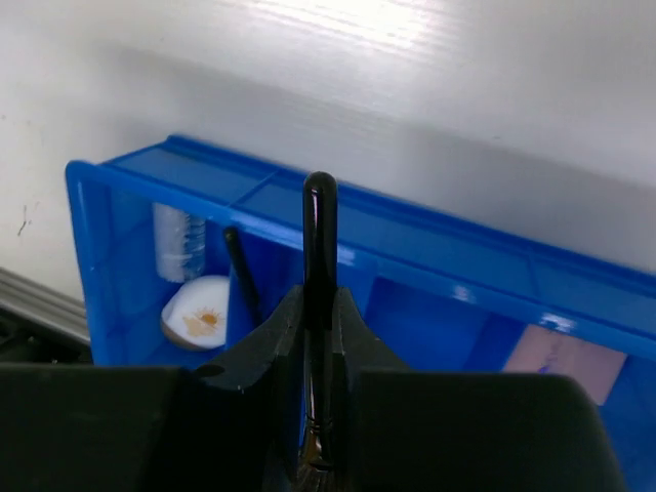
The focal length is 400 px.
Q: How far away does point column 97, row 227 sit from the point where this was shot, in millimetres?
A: 237
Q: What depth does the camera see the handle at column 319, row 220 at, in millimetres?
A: 124
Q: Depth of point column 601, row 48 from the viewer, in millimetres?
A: 195
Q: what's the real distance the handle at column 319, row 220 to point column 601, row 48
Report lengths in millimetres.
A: 176
